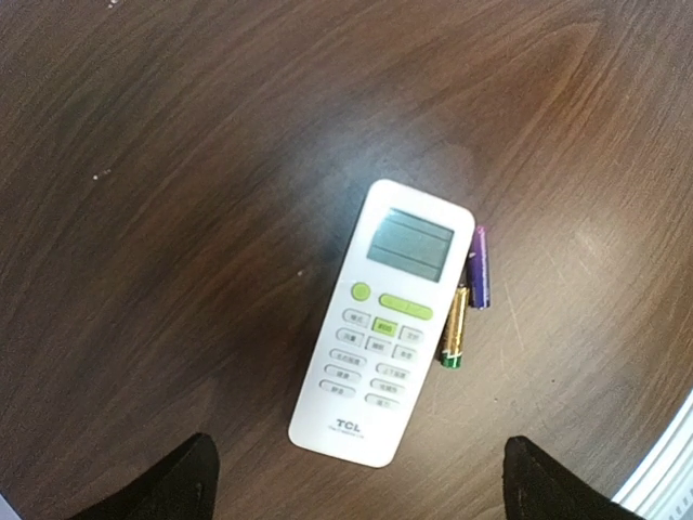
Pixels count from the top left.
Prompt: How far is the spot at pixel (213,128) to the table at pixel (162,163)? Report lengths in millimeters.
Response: About 35 mm, straight-line.

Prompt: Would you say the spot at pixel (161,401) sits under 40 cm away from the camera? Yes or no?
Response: yes

